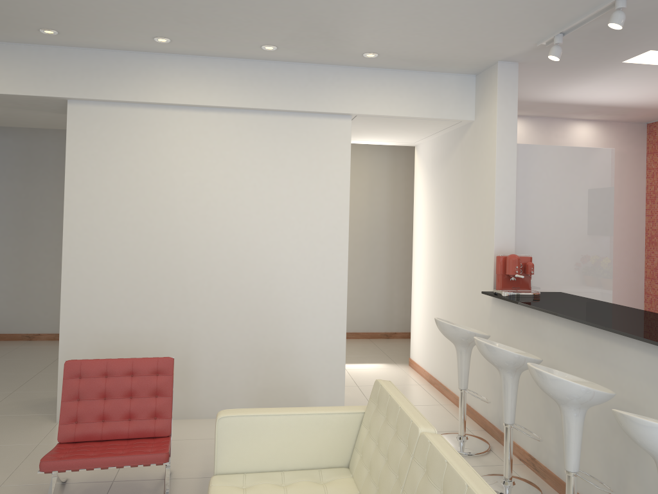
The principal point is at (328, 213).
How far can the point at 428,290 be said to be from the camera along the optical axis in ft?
21.5

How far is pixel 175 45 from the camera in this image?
4.72 metres

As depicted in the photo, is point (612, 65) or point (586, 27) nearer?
point (586, 27)

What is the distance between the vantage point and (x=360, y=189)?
8791 millimetres

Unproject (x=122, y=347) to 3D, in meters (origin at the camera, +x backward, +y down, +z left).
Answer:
(-4.93, 1.16, 1.79)

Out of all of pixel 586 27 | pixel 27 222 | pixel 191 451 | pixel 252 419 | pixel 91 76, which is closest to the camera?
pixel 252 419

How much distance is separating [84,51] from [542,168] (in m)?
4.13

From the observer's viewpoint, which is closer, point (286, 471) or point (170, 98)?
point (286, 471)

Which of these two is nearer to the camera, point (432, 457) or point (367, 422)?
point (432, 457)

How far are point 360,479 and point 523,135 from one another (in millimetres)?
5512

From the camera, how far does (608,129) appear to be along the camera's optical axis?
24.4 ft

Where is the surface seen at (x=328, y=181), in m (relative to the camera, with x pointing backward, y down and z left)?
(-5.23, -0.29, 0.01)

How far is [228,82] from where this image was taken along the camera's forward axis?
16.5 feet

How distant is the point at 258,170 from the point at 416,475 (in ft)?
11.1

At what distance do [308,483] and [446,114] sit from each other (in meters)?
3.57

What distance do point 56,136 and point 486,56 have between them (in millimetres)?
6199

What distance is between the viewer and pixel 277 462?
3002 millimetres

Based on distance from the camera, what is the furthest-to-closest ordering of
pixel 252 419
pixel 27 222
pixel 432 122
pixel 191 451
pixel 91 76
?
pixel 27 222 → pixel 432 122 → pixel 91 76 → pixel 191 451 → pixel 252 419

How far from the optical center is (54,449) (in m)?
3.45

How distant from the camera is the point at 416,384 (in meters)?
6.29

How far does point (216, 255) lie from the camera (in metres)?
5.07

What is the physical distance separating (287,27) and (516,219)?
260cm

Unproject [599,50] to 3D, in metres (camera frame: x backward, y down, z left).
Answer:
(-4.55, -1.30, -2.16)
